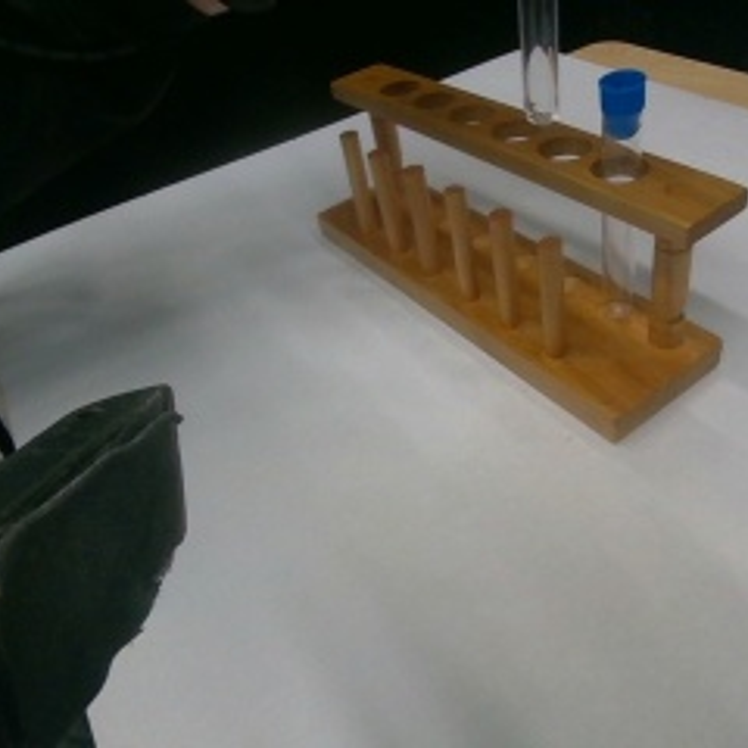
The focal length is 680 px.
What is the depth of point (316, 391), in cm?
32.0
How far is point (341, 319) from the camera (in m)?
0.359
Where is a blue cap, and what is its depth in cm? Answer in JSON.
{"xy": [624, 82], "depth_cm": 23.5}
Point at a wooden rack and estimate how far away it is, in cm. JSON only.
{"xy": [512, 310], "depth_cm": 30.4}
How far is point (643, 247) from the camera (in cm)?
29.3
